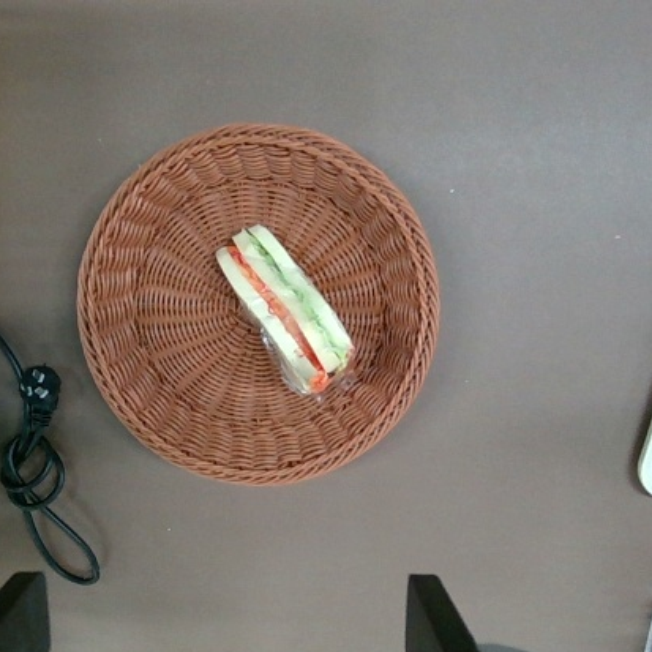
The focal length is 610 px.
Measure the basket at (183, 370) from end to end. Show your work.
True size ≈ 29.0 cm
Opposite edges: (78, 304), (438, 304)
Size in the image = 438 − 78 = 360 px
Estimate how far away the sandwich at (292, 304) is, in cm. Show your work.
True size ≈ 5.1 cm
Opposite edges: (259, 324), (317, 290)
Size in the image = √((317 − 259)² + (324 − 290)²) = 67 px
Distance = focal length × true size / size in the image = 610 × 5.1 / 67 = 46.4 cm
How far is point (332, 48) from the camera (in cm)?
49.3
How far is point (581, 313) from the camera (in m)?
0.543
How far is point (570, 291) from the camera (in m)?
0.538
